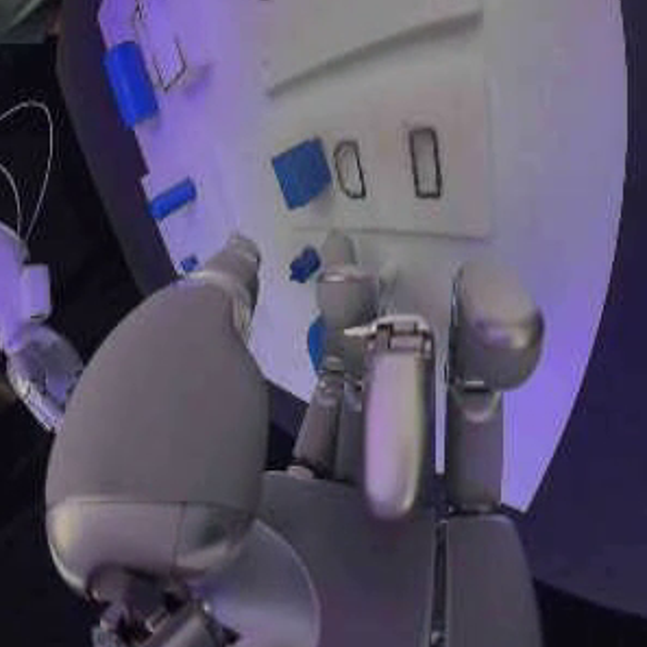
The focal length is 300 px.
- greater camera distance (pixel <160, 203>, pixel <371, 184>): pixel <160, 203>
- pixel <129, 55> distance to camera: 17 centimeters
- less depth (pixel <347, 16> vs pixel <347, 173>): pixel <347, 16>
- pixel <160, 3> distance from lens: 13 centimeters
- estimated depth of pixel <508, 412>: 16 centimeters
- Distance (pixel <160, 3>, pixel <129, 55>): 8 centimeters
